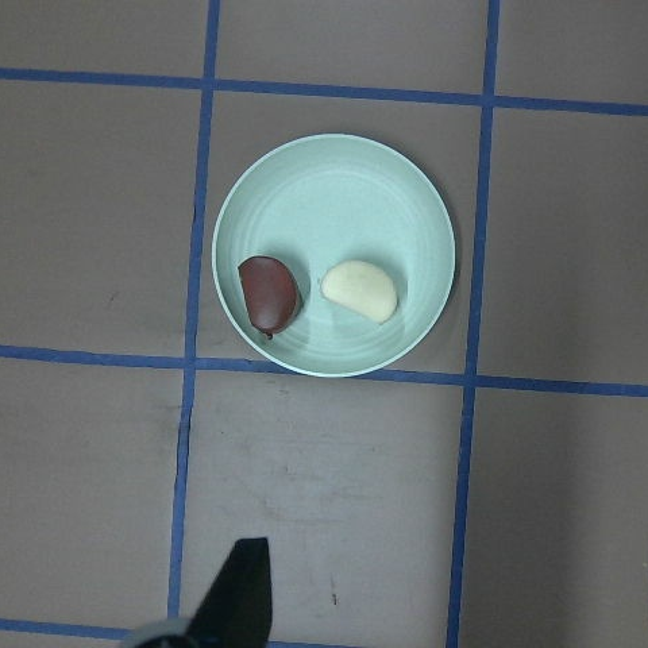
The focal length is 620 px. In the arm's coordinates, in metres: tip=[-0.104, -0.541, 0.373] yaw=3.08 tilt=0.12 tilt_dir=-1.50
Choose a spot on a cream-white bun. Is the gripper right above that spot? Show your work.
Cream-white bun: pixel (361, 290)
Where the gripper would land: (430, 398)
Offset right in the image ≈ -0.056 m
Offset up in the image ≈ 0.091 m
Image right, in the arm's axes = (cos(yaw), sin(yaw)) = (cos(3.08), sin(3.08)) = (-0.998, 0.062)
Image up, in the arm's axes = (-sin(yaw), cos(yaw)) = (-0.062, -0.998)
Move = offset right · image right + offset up · image up = -0.056 · (-0.998, 0.062) + 0.091 · (-0.062, -0.998) = (0.050, -0.094) m
New position = tip + move = (-0.104, -0.541) + (0.050, -0.094) = (-0.054, -0.635) m
Length of the move = √(0.050² + (-0.094)²) = 0.106 m
Lined up (within 0.02 m)? 0.106 ≥ 0.02, so no
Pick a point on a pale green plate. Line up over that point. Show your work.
Pale green plate: pixel (338, 176)
Where the gripper would land: (430, 398)
Offset right in the image ≈ -0.078 m
Offset up in the image ≈ 0.193 m
Image right, in the arm's axes = (cos(yaw), sin(yaw)) = (cos(3.08), sin(3.08)) = (-0.998, 0.062)
Image up, in the arm's axes = (-sin(yaw), cos(yaw)) = (-0.062, -0.998)
Move = offset right · image right + offset up · image up = -0.078 · (-0.998, 0.062) + 0.193 · (-0.062, -0.998) = (0.066, -0.197) m
New position = tip + move = (-0.104, -0.541) + (0.066, -0.197) = (-0.038, -0.738) m
Length of the move = √(0.066² + (-0.197)²) = 0.208 m
Lined up before the move (within 0.02 m)? 0.208 ≥ 0.02, so no
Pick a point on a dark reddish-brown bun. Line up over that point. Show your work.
Dark reddish-brown bun: pixel (272, 296)
Where the gripper would land: (430, 398)
Offset right in the image ≈ -0.128 m
Offset up in the image ≈ 0.087 m
Image right, in the arm's axes = (cos(yaw), sin(yaw)) = (cos(3.08), sin(3.08)) = (-0.998, 0.062)
Image up, in the arm's axes = (-sin(yaw), cos(yaw)) = (-0.062, -0.998)
Move = offset right · image right + offset up · image up = -0.128 · (-0.998, 0.062) + 0.087 · (-0.062, -0.998) = (0.122, -0.095) m
New position = tip + move = (-0.104, -0.541) + (0.122, -0.095) = (0.018, -0.636) m
Length of the move = √(0.122² + (-0.095)²) = 0.155 m
Lined up before the move (within 0.02 m)? 0.155 ≥ 0.02, so no
